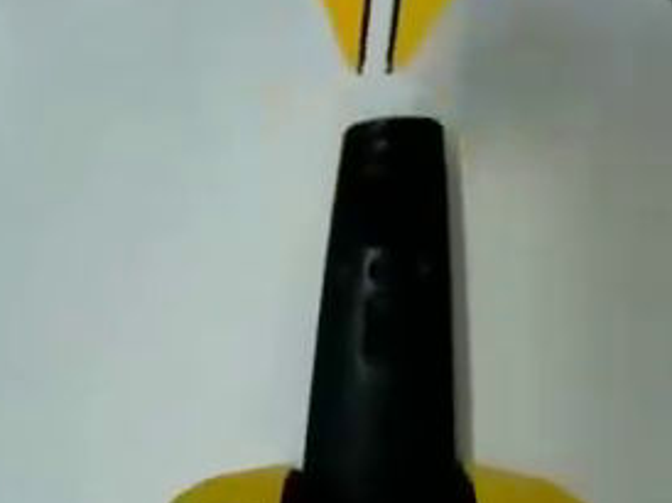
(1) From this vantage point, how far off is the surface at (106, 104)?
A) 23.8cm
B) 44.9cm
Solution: A)
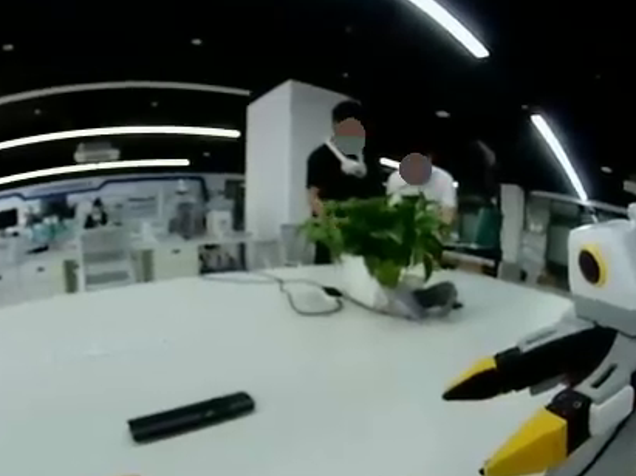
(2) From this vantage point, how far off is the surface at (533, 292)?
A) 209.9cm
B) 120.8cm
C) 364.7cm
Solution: B)
